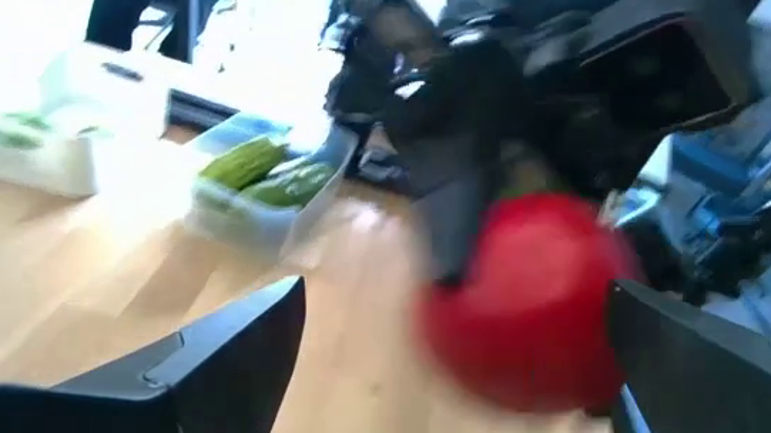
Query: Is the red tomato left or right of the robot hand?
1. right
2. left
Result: 1. right
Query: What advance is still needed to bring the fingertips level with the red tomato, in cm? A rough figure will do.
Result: 1 centimetre.
